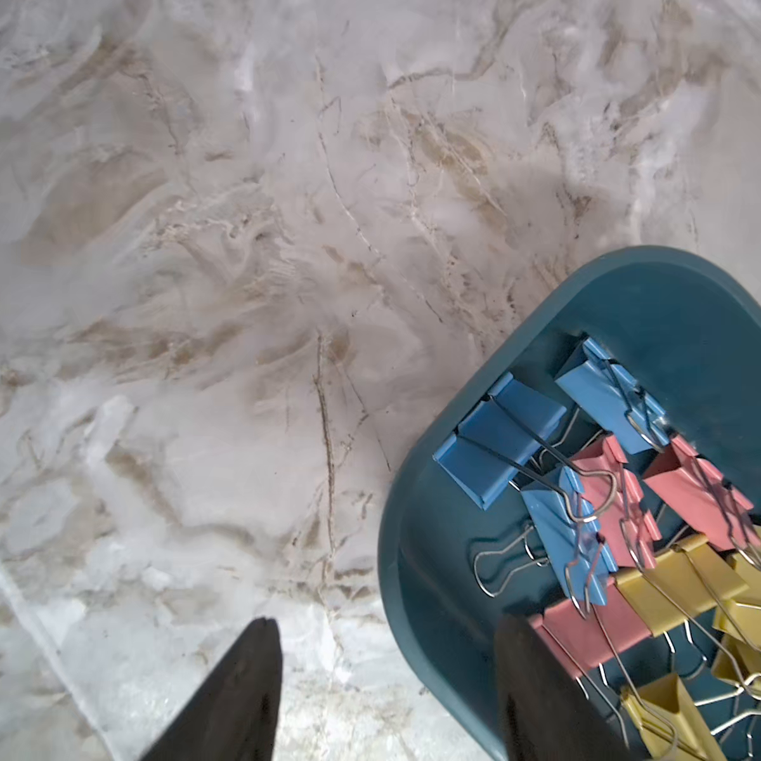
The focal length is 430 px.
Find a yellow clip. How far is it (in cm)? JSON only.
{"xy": [673, 574], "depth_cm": 19.4}
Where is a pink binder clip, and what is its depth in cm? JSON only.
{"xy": [682, 477], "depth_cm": 19.8}
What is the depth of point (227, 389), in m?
0.187
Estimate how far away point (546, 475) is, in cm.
19.5
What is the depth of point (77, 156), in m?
0.186
